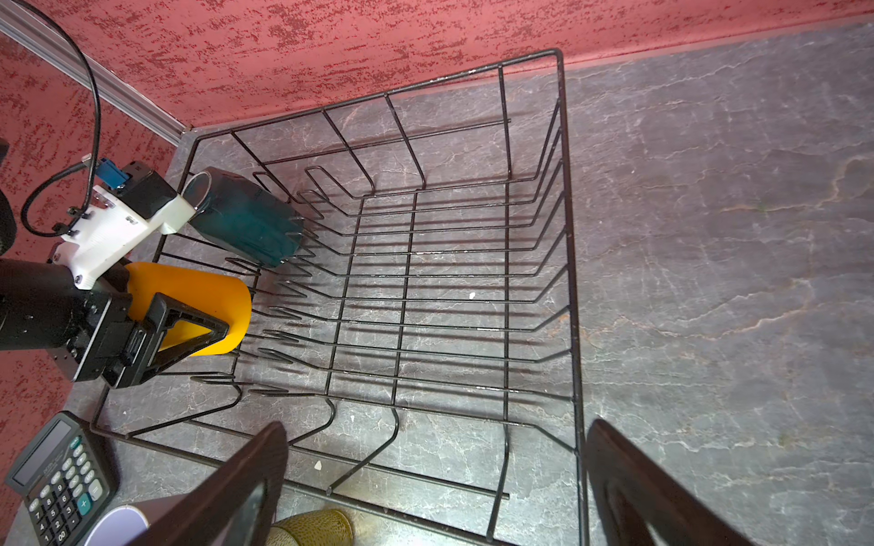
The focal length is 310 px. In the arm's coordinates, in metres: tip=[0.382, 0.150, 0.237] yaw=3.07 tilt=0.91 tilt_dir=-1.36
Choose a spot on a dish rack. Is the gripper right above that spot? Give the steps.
Dish rack: at (408, 351)
Going straight down, the gripper lands at: (512, 417)
Error right in the picture ≈ -0.106 m
Error up in the picture ≈ 0.061 m
Picture right, in the arm's axes = (cos(yaw), sin(yaw)) = (cos(3.07), sin(3.07)) = (-0.997, 0.072)
Picture up, in the arm's axes = (-sin(yaw), cos(yaw)) = (-0.072, -0.997)
Move = error right × picture right + error up × picture up = -0.106 × (-0.997, 0.072) + 0.061 × (-0.072, -0.997) = (0.101, -0.068) m
Goal = tip + move = (0.382, 0.150) + (0.101, -0.068) = (0.483, 0.082) m
Distance to move = √(0.101² + (-0.068)²) = 0.122 m
Lined up (within 0.02 m)? 0.122 ≥ 0.02, so no
